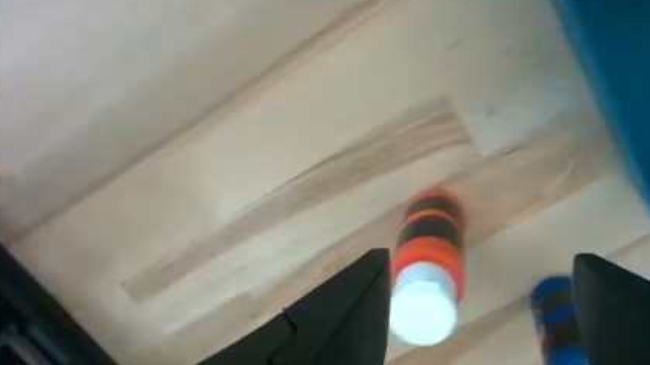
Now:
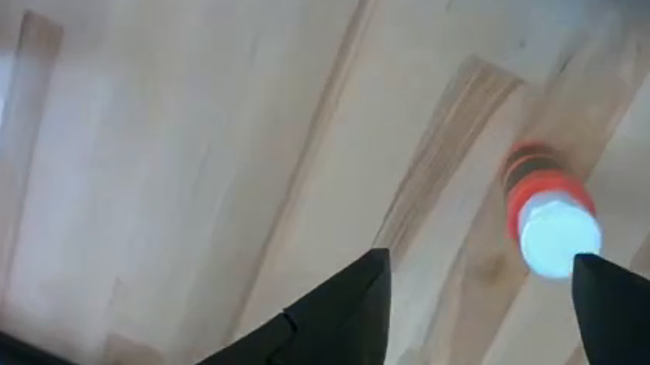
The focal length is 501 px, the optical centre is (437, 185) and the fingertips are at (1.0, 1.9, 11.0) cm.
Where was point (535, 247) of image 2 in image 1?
[400, 312]
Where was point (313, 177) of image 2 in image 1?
[248, 109]
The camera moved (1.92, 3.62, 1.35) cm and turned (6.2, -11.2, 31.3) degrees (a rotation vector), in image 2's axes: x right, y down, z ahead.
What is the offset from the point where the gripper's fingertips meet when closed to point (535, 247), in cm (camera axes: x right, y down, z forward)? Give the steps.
In image 1: (400, 312)
Lens distortion: small
With the camera's turn undone = (400, 312) rotated by (-6.2, 11.2, -31.3) degrees = (585, 346)
Shift in y = 346 − 247 = 99 px
Pixels from centre = 346 − 185 = 161 px
Depth = (focal length × move down − pixels from centre × move ahead) / shift = (501 × 3.62 − 161 × 1.35) / 99 = (1813.62 − 217.35) / 99 = 1596.27 / 99 = 16.1 cm
Right of the camera = (x − centre x) × depth / focal length = (535 − 437) × 16.1 / 501 = 3.1 cm
Down from the camera = (y − centre y) × depth / focal length = (247 − 185) × 16.1 / 501 = 2.0 cm
Offset = (right, down, depth) − fingertips = (3.1, 2.0, 16.1) − (1.0, 1.9, 11.0) = (2.1, 0.1, 5.1) cm
Would the fingertips close on that exact spot? no
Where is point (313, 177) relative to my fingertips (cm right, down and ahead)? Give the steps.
In image 1: (248, 109)
Lens distortion: small
With the camera's turn undone = (248, 109) rotated by (-6.2, 11.2, -31.3) degrees = (352, 242)
Shift in y = 242 − 177 = 65 px
Pixels from centre = 242 − 185 = 57 px
Depth = (focal length × move down − pixels from centre × move ahead) / shift = (501 × 3.62 − 57 × 1.35) / 65 = (1813.62 − 76.95) / 65 = 1736.67 / 65 = 26.7 cm
Right of the camera = (x − centre x) × depth / focal length = (313 − 437) × 26.7 / 501 = -6.6 cm
Down from the camera = (y − centre y) × depth / focal length = (177 − 185) × 26.7 / 501 = -0.4 cm
Offset = (right, down, depth) − fingertips = (-6.6, -0.4, 26.7) − (1.0, 1.9, 11.0) = (-7.6, -2.3, 15.7) cm
Would the fingertips close on that exact spot? no
